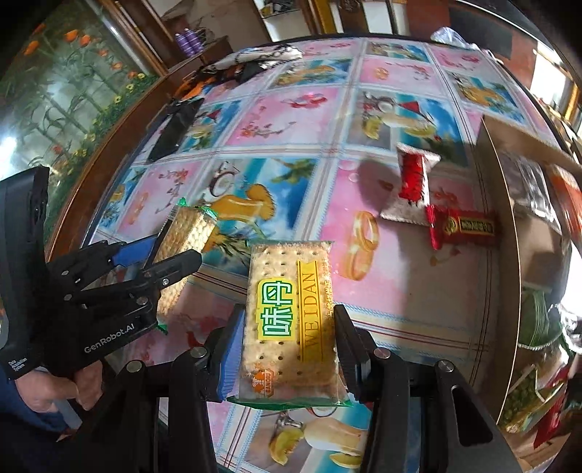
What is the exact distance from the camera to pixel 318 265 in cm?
12.7

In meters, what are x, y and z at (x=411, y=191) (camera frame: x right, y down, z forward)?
(0.092, -0.044, 0.143)

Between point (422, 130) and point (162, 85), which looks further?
point (162, 85)

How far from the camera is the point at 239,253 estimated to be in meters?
0.184

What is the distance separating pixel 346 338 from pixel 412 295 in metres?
0.075

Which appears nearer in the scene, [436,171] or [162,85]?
[436,171]

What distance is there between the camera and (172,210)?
0.583 feet

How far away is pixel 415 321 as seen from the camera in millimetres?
125

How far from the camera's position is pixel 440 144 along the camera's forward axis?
0.166 meters

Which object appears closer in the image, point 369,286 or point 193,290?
point 369,286

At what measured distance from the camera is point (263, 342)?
4.00 inches

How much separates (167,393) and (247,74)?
18.32 inches

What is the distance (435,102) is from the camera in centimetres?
18.9

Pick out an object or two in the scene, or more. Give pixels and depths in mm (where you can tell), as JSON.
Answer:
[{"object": "red-and-white snack packet", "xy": [413, 181], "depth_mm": 143}, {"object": "cardboard box", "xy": [505, 203]}, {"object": "small red candy wrapper", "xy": [462, 227], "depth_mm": 120}]

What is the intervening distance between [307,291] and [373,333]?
57 mm

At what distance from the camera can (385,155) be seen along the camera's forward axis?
0.586ft

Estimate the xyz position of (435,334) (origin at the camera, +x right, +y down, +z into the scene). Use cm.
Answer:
(9.7, 5.5, 11.6)

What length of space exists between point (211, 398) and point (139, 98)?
141.2 cm
